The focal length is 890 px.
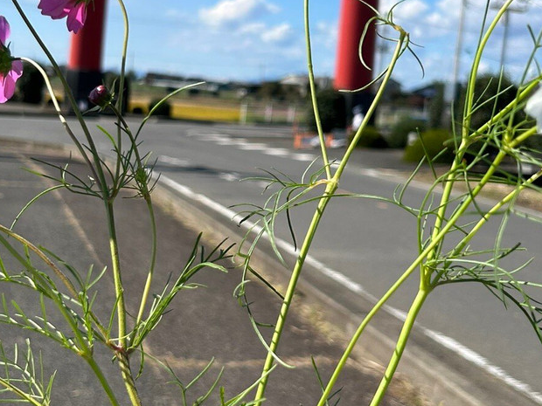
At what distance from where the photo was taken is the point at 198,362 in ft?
17.0

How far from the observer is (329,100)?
99.5 feet

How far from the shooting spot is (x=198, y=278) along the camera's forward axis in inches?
290

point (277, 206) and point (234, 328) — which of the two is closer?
point (277, 206)

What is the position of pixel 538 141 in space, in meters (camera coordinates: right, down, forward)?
(4.48, -1.04, 15.02)

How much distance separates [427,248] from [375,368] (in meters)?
4.45

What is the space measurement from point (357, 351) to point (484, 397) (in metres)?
1.22

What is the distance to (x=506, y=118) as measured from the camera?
1.21 meters

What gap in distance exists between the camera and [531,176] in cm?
115

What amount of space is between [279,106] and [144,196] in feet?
181

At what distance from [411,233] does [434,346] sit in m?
4.87

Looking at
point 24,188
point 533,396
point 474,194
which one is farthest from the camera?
point 24,188

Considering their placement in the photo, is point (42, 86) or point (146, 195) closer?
point (146, 195)

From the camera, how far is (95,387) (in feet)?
15.4

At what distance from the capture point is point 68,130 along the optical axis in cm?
120

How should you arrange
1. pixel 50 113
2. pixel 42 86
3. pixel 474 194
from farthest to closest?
pixel 42 86 > pixel 50 113 > pixel 474 194

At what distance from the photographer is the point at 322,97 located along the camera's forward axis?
3064 cm

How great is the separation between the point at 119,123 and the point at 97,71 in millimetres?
35841

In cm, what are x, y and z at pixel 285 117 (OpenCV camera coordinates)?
(78, -463, 4817)

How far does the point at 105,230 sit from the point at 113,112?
27.5 ft

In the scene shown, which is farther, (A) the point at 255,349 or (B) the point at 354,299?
(B) the point at 354,299

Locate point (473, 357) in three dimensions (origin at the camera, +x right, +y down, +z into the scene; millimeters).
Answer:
(1292, 987, 5761)

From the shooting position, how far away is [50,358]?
505 cm
